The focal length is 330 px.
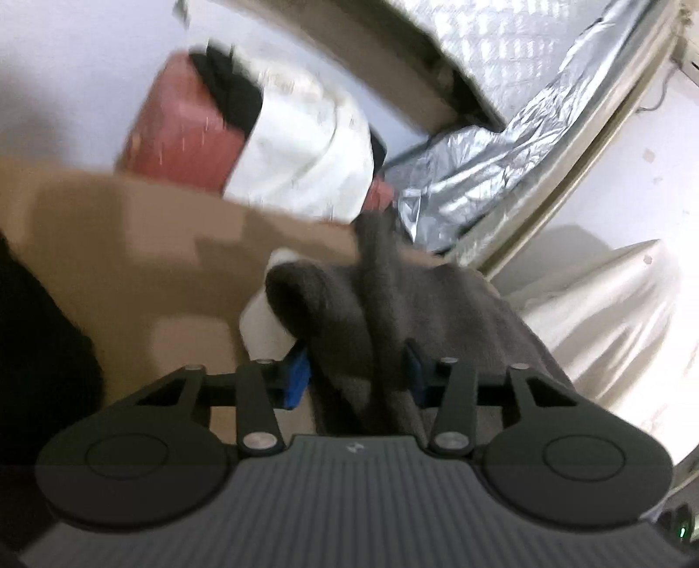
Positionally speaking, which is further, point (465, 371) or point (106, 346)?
point (106, 346)

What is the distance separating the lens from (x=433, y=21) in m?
0.40

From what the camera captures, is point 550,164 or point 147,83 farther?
point 550,164

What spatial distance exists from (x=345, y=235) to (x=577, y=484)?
425 mm

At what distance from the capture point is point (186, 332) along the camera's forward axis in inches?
7.67

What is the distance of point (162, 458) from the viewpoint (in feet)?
0.17

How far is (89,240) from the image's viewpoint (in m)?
0.18

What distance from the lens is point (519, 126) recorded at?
2.775 feet

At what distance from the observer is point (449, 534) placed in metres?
0.04

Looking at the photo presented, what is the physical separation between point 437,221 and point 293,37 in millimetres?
688

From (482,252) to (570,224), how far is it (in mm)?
443

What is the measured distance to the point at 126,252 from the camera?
7.71 inches

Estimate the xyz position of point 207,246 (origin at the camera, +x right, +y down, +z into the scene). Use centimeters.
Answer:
(-12.0, -3.1, 25.9)

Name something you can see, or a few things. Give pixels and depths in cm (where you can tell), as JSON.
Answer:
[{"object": "cream sheet", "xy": [612, 306], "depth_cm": 76.2}, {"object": "dark grey knitted garment", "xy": [350, 315]}, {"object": "tan table", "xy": [131, 263], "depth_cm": 19.5}, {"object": "white folded cloth", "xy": [262, 324], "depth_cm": 20.5}]

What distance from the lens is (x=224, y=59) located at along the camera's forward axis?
0.35m

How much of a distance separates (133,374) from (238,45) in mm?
492

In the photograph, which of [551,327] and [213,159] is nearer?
[213,159]

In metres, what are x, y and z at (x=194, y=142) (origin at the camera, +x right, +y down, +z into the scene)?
(-0.170, -0.153, 0.306)
